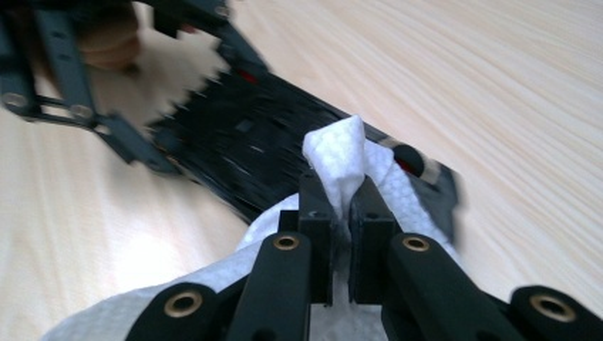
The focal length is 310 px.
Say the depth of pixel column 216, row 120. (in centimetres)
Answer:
approx. 15.2 centimetres
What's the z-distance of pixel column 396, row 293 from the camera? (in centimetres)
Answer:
approx. 6.7 centimetres
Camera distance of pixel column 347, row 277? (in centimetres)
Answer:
approx. 8.5 centimetres
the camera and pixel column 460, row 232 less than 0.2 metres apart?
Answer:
yes
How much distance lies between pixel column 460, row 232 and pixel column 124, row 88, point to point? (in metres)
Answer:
approx. 0.227 metres
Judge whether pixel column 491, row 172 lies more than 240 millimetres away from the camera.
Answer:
no
